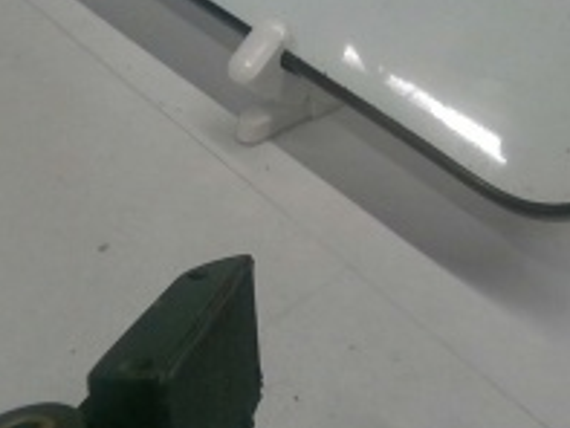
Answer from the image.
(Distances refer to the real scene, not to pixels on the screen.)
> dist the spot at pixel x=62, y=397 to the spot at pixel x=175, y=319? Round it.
0.09 m.
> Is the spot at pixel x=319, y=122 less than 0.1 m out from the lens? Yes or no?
No.
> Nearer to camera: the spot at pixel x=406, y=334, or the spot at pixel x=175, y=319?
The spot at pixel x=175, y=319.
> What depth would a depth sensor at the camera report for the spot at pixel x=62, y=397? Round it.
0.16 m.
